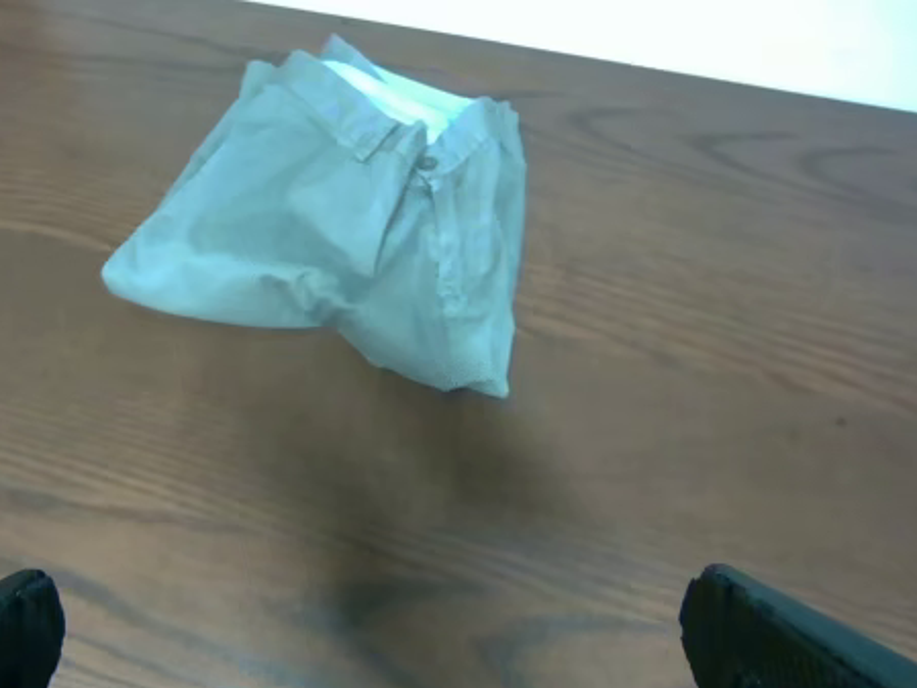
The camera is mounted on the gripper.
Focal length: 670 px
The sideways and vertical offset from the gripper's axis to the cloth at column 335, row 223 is 2.8 centimeters to the left and 4.4 centimeters down.
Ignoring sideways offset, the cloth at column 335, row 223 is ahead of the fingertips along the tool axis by 40.4 centimeters.
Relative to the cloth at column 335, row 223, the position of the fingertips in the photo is lower.
